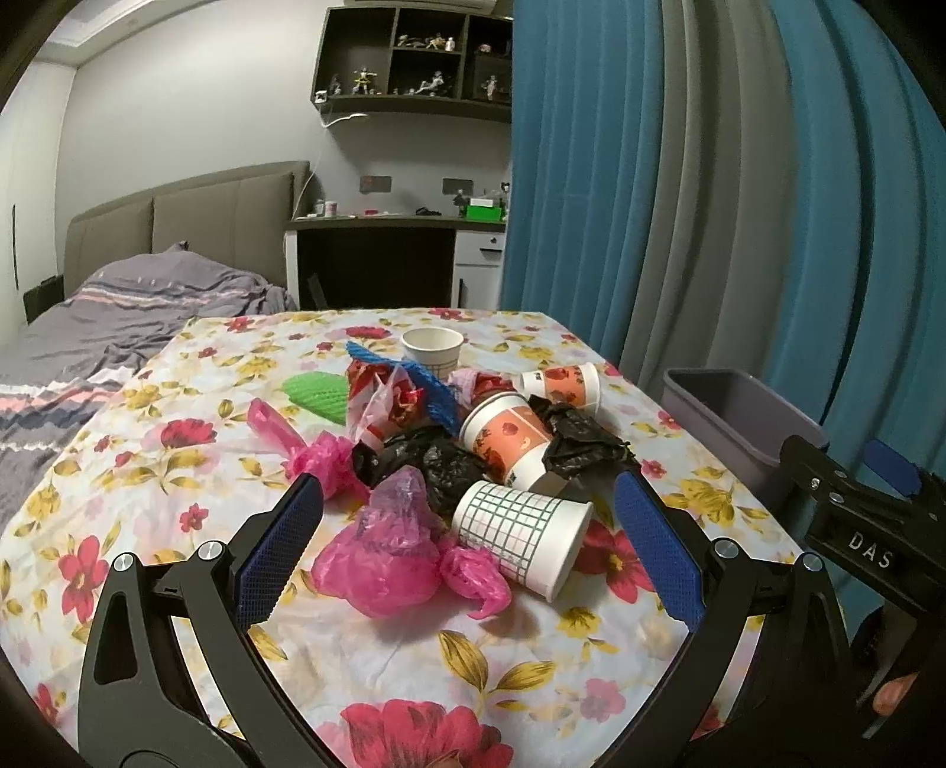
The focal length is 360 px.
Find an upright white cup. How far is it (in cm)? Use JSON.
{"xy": [432, 352], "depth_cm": 36.9}
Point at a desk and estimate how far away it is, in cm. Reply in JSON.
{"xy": [391, 260], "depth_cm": 159.7}
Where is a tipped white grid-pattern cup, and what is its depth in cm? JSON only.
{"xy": [521, 535], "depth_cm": 19.3}
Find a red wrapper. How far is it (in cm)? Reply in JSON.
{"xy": [385, 396], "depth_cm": 29.3}
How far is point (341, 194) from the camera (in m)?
1.713
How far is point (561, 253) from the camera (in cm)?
101.5
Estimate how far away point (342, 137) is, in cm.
156.0
